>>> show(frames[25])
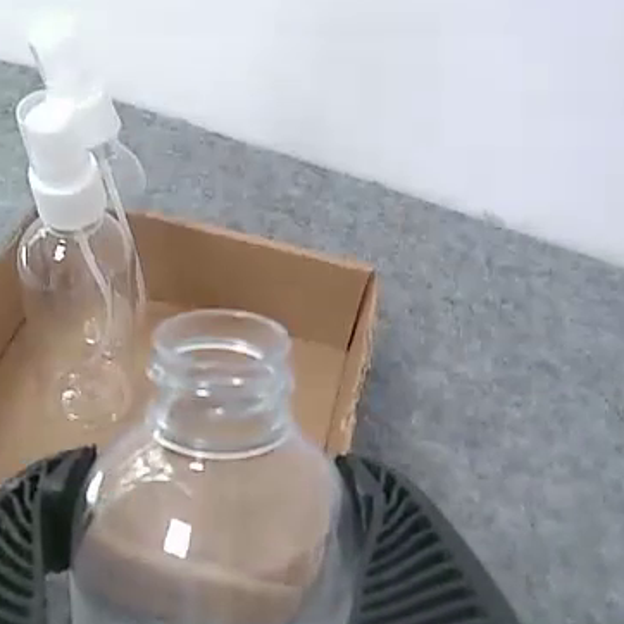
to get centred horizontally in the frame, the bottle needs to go right.
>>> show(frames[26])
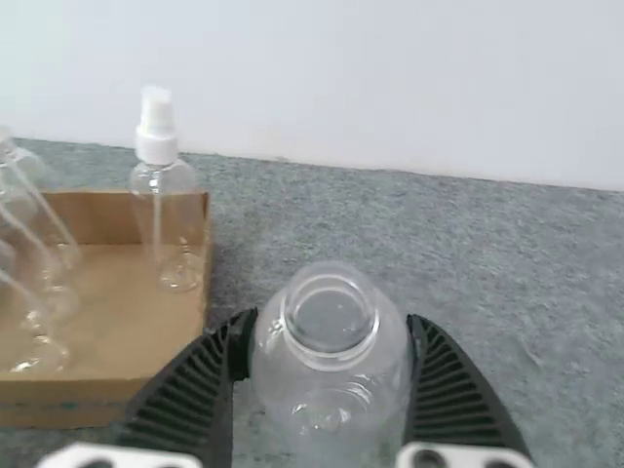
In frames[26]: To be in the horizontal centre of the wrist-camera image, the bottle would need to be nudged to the right.
